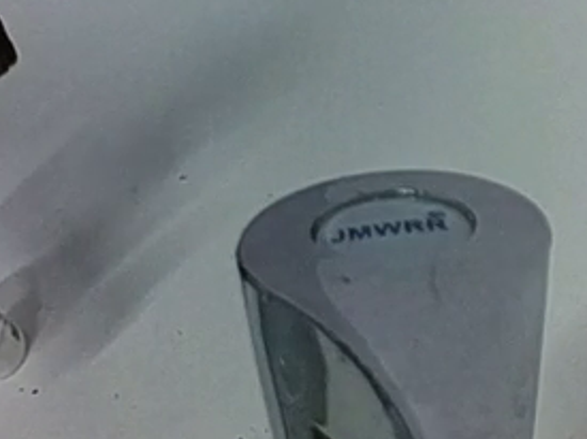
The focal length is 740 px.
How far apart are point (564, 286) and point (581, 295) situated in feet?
0.03

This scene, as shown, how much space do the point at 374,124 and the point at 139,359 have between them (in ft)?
0.67

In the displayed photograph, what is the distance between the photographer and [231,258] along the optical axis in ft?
1.40

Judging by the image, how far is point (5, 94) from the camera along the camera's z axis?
557 mm

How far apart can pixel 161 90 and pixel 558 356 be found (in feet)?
1.07

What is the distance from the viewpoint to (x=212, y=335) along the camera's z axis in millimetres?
402

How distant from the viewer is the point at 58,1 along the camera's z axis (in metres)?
0.61

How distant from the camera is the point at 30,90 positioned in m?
0.55

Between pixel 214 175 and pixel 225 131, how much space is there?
0.04 metres

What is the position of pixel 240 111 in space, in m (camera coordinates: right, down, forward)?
(-0.036, -0.072, 0.492)

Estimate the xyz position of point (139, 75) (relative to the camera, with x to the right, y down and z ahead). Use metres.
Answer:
(-0.116, -0.104, 0.534)

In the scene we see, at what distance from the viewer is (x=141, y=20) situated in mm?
570

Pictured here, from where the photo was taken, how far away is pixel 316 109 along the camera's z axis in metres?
0.48

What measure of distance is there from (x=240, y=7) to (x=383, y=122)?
171 millimetres

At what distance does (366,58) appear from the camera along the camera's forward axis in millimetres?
495

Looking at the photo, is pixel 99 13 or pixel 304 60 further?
pixel 99 13

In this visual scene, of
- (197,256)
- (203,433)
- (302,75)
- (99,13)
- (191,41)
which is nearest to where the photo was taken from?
(203,433)

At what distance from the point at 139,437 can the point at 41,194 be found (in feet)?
0.63

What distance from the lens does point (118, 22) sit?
576 mm

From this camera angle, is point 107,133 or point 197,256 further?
point 107,133

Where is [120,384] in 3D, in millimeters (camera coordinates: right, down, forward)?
(-97, 92, 398)

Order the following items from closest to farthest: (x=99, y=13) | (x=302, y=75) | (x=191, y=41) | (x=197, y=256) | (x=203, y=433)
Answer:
1. (x=203, y=433)
2. (x=197, y=256)
3. (x=302, y=75)
4. (x=191, y=41)
5. (x=99, y=13)

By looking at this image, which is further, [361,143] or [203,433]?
[361,143]
